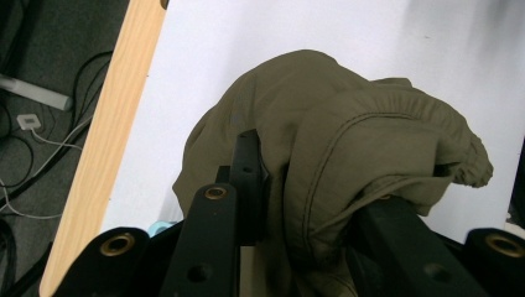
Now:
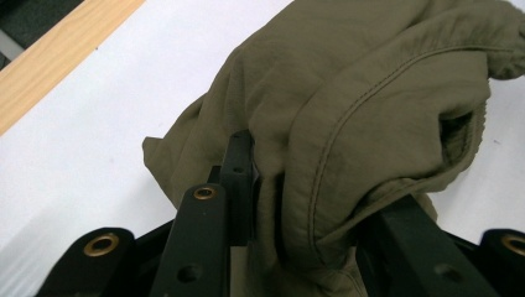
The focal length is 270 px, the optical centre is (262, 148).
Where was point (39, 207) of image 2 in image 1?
[168, 180]
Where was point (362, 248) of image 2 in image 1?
on the gripper
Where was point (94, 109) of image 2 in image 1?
[168, 115]
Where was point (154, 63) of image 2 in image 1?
[188, 71]
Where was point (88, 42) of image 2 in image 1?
[136, 73]
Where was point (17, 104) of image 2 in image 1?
[117, 131]
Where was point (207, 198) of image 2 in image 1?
on the gripper
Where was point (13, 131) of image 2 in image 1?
[129, 146]
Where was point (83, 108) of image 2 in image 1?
[161, 117]
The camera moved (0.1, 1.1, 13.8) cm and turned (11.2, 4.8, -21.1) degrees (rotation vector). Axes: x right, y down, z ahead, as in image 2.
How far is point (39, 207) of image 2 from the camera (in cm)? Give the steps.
Same point in image 1: (168, 180)
Lens distortion: small
Corrected for the turn = (168, 180) rotated by (-11.2, -4.8, 21.1) degrees = (123, 193)
Shift in x = 123 − 39 = 84 px
Pixels from centre = 123 − 262 = -139 px
Depth = (focal length × move right − pixels from centre × move ahead) / shift = (270 × 0.1 − (-139) × 13.8) / 84 = (27 − (-1918.2)) / 84 = 1945.2 / 84 = 23.2 cm
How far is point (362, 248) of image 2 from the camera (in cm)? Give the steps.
Same point in image 1: it moves with the camera, so can't triangulate
Estimated depth ≈ 7.6 cm
